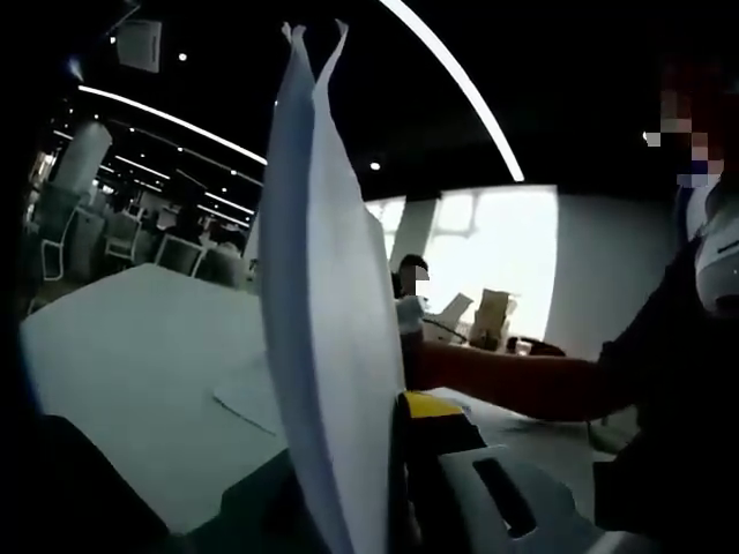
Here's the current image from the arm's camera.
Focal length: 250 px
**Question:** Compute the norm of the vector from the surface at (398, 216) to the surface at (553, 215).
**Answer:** The distance of the surface at (398, 216) from the surface at (553, 215) is about 2.47 meters.

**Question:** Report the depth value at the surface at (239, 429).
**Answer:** Seen from the camera, the surface at (239, 429) lies at a depth of 0.14 meters.

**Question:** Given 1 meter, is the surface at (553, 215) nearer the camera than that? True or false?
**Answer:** false

